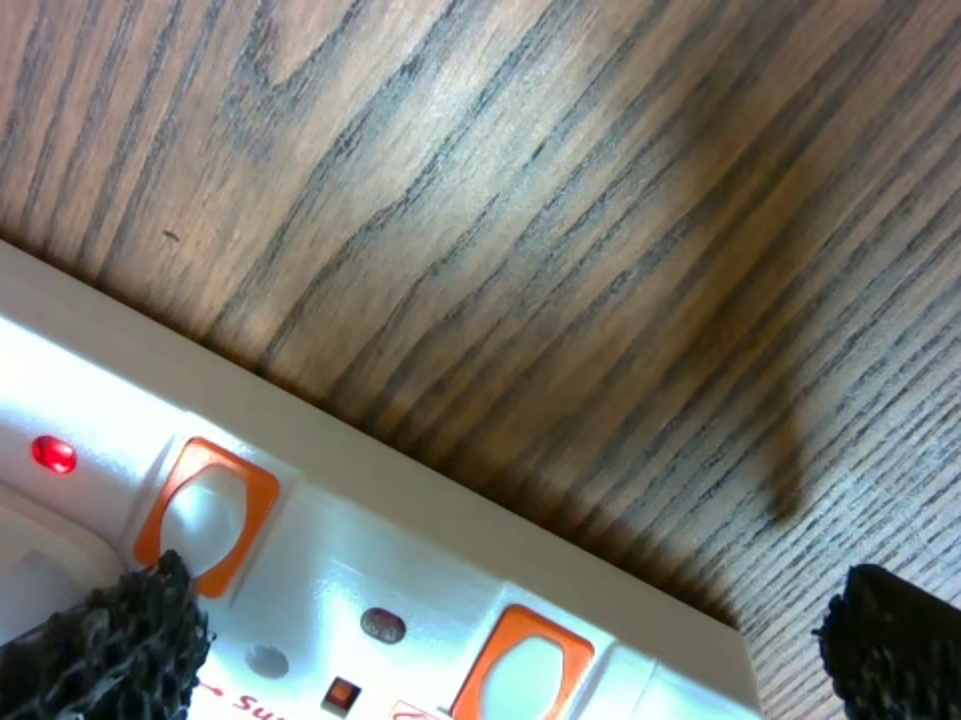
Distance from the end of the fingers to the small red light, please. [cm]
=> Roughly 7.3 cm.
